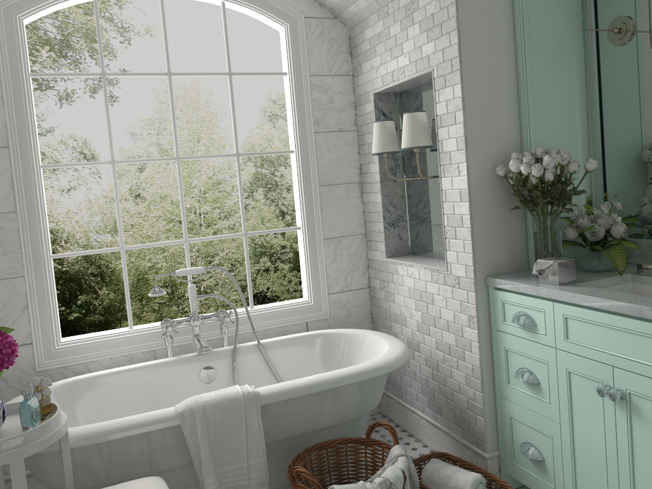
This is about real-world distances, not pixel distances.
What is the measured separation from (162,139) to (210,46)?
161cm

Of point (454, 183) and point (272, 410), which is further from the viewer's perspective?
point (454, 183)

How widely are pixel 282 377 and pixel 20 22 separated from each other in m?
2.53

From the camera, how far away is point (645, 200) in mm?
2844

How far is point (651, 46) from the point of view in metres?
2.73

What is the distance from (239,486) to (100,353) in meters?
1.32

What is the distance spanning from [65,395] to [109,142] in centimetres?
144

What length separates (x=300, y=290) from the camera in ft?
30.4

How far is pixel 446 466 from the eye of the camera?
2629 millimetres

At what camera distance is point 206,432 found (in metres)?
2.43

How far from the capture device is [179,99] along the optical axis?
27.7 feet

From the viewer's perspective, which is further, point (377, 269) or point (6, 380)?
point (377, 269)

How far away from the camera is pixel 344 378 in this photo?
275cm

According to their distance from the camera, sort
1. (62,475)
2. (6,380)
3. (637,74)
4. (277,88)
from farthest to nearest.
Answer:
(277,88)
(6,380)
(637,74)
(62,475)

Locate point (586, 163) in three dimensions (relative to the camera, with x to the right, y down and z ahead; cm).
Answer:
(123, -27, 266)

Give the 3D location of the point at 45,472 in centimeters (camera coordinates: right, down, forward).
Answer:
(-121, 109, 243)

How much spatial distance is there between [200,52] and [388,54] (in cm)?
577

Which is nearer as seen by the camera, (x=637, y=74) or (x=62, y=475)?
(x=62, y=475)

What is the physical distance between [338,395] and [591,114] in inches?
79.4

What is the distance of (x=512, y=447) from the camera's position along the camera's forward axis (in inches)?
114

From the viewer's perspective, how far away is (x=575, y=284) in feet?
8.44

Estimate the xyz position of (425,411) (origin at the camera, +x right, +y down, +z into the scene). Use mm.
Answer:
(617, 1178, 3493)

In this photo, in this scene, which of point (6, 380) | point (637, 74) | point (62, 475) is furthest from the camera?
point (6, 380)
